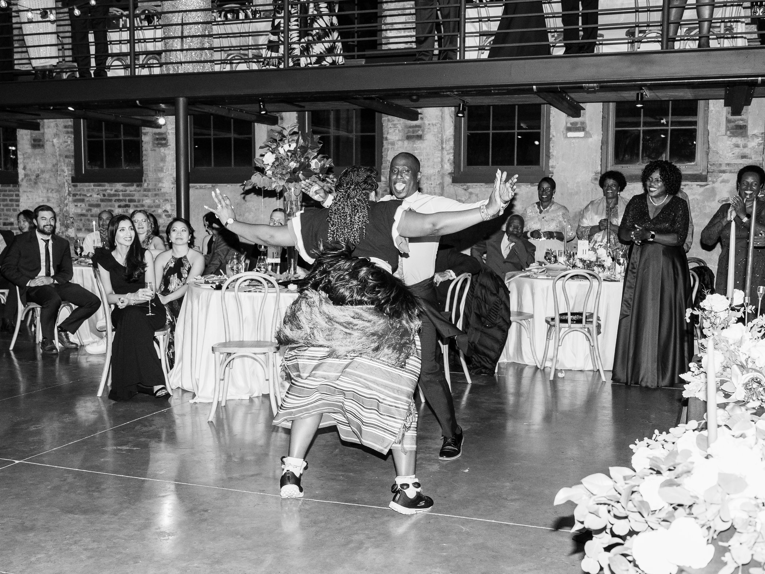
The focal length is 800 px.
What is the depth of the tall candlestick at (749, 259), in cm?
227.5
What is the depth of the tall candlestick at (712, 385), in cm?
118.8
